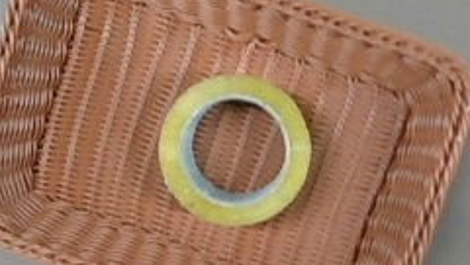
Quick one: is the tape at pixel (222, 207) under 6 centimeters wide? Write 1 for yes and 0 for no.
0
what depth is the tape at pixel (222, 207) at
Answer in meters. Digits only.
0.570
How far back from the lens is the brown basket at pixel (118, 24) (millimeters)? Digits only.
604
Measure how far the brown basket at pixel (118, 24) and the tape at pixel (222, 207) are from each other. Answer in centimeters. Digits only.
17.0
